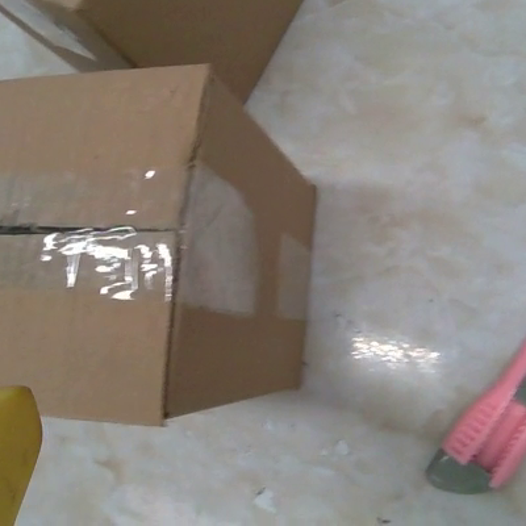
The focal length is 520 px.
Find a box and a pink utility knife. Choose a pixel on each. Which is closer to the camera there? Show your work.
Box: pixel (88, 239), depth ≈ 19.4 cm
Pink utility knife: pixel (480, 454), depth ≈ 27.3 cm
Comparison: 19.4 < 27.3
Closer: box
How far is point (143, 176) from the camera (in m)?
0.194
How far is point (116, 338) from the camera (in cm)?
18.1
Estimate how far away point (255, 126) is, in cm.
24.2
